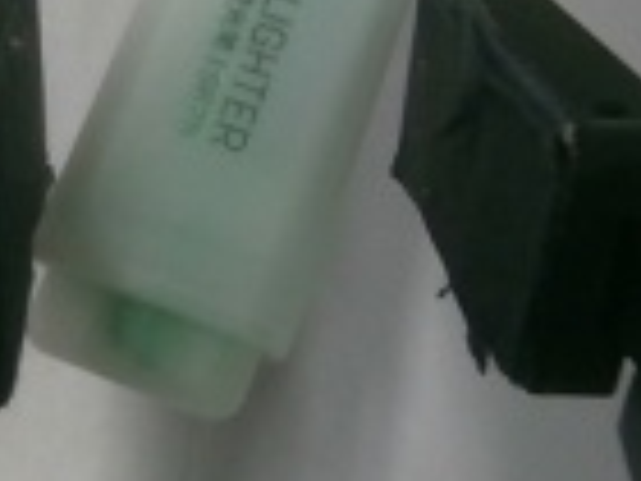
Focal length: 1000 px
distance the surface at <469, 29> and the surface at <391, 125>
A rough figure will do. 4 centimeters
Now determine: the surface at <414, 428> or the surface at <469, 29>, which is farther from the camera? The surface at <414, 428>
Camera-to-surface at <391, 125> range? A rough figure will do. 14 centimeters
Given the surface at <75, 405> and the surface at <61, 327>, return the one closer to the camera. The surface at <61, 327>
